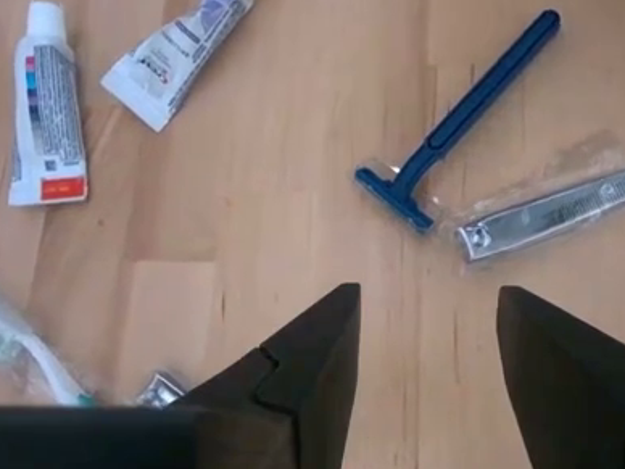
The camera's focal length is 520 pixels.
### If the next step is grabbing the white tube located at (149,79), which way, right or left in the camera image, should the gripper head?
left

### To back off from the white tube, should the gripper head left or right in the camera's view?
right

